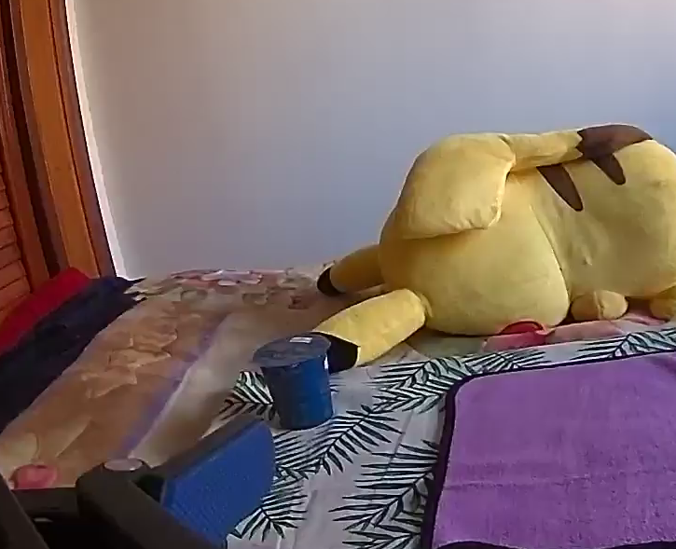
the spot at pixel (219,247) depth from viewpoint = 1.94 m
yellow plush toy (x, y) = (543,240)
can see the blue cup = yes
